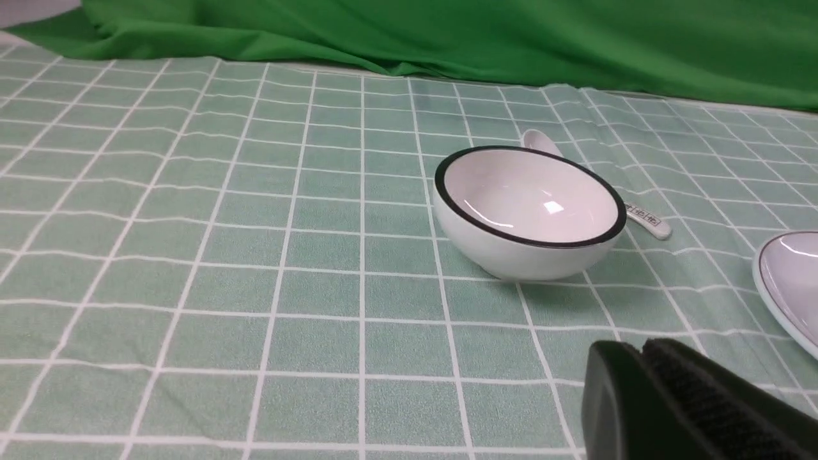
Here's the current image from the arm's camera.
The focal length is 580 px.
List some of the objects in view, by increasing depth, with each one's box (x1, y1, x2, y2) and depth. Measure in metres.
white bowl: [753, 231, 818, 359]; 0.377 m
white bowl: [433, 146, 626, 281]; 0.377 m
white spoon: [521, 129, 672, 240]; 0.463 m
green cloth: [9, 0, 818, 111]; 0.648 m

